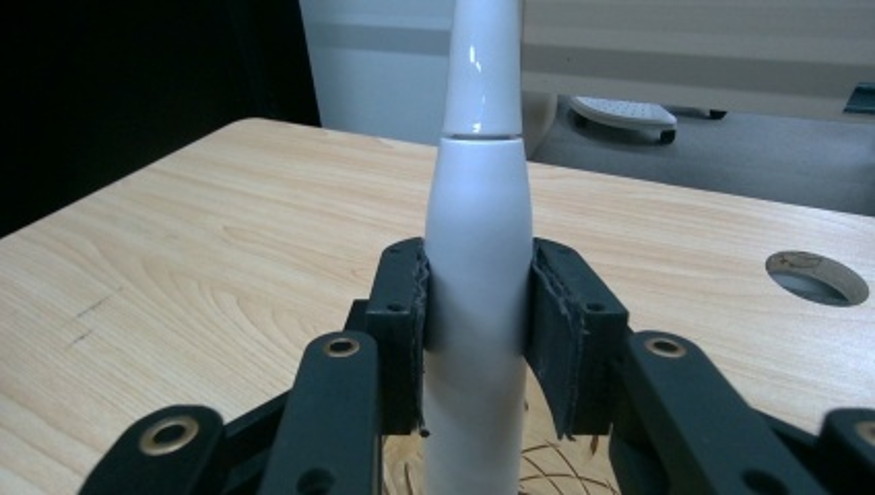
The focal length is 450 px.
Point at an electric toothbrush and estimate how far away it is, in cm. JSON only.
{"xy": [475, 248], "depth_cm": 9.0}
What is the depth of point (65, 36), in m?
1.013
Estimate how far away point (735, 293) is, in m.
0.259
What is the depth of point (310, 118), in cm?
138.6
